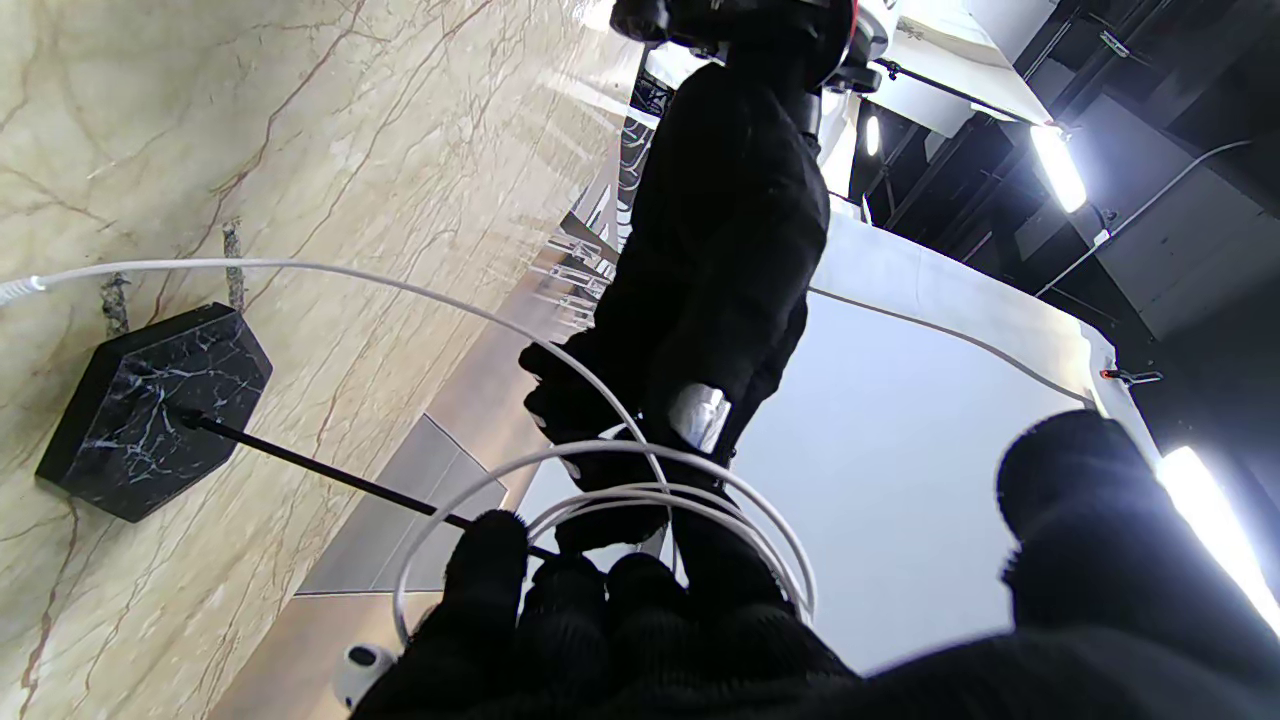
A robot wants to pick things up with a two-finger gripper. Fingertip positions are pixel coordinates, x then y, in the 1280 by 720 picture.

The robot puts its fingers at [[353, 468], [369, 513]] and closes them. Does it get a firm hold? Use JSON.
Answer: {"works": true}

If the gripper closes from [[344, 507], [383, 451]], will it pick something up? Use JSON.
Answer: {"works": true}

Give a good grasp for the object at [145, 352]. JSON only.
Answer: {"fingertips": [[344, 511], [377, 454]]}

